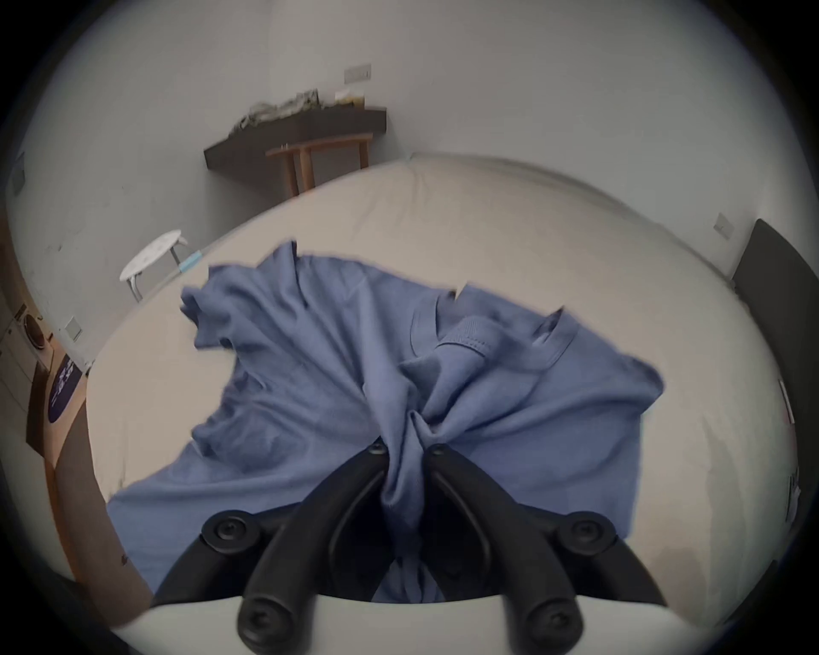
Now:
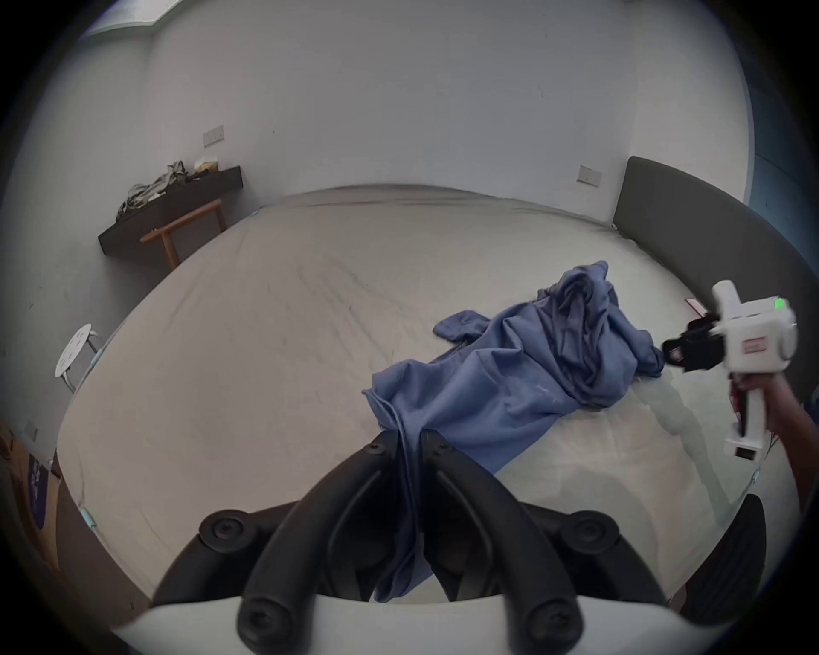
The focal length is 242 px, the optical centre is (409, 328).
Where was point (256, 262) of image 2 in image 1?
[462, 203]
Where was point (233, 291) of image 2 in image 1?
[454, 226]
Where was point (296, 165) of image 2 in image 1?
[453, 124]
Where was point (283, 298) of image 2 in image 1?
[541, 258]
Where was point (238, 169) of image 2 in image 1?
[384, 112]
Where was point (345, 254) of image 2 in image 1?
[573, 233]
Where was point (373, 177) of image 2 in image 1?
[534, 159]
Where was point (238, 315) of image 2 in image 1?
[487, 259]
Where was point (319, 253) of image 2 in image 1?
[542, 221]
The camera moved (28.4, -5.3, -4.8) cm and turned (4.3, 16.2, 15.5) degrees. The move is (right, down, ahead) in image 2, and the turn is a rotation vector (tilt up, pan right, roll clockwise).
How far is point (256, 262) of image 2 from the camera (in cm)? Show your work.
In image 1: (462, 203)
Lens distortion: too large to triangulate
Estimated depth ≈ 49.5 cm
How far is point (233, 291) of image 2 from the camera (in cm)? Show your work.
In image 1: (454, 226)
Lens distortion: too large to triangulate
Estimated depth ≈ 40.2 cm
